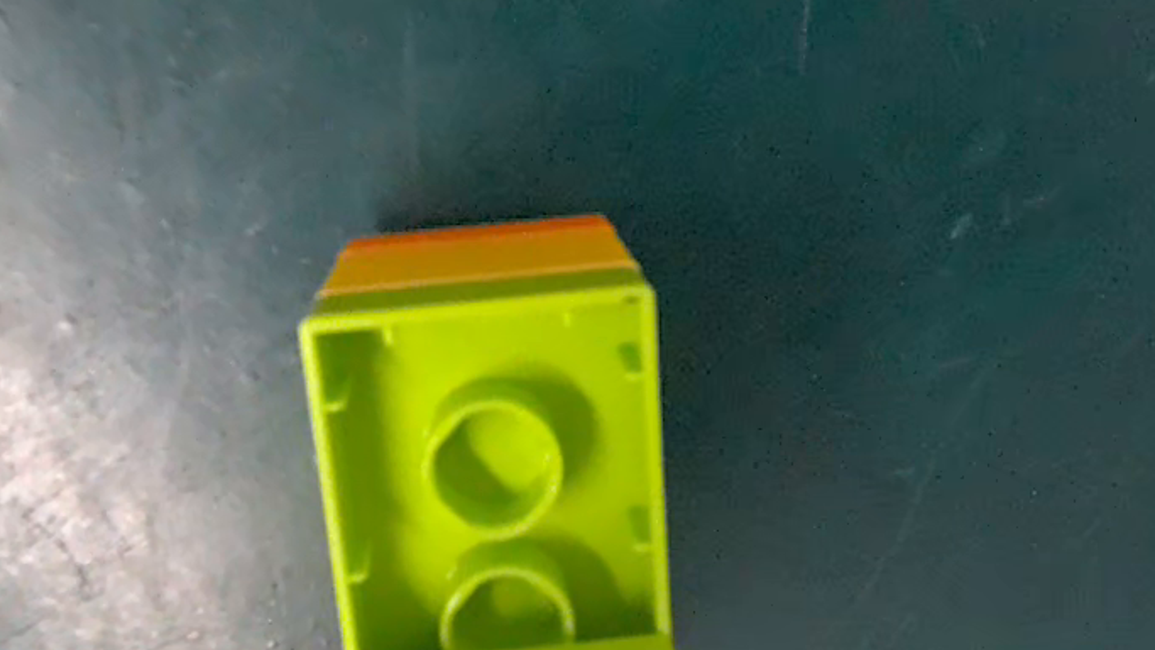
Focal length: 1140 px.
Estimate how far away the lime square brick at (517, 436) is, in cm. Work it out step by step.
Actual size: about 3.2 cm
Endpoints: (317, 457), (659, 422)
Size in pixels = sqrt((659 - 317)^2 + (457 - 422)^2) = 344 px
Distance from the camera = focal length * actual size / size in pixels = 1140 * 3.2 / 344 = 10.6 cm
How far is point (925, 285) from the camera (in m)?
0.15
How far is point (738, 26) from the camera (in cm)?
14.0
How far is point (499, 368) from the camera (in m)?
0.11
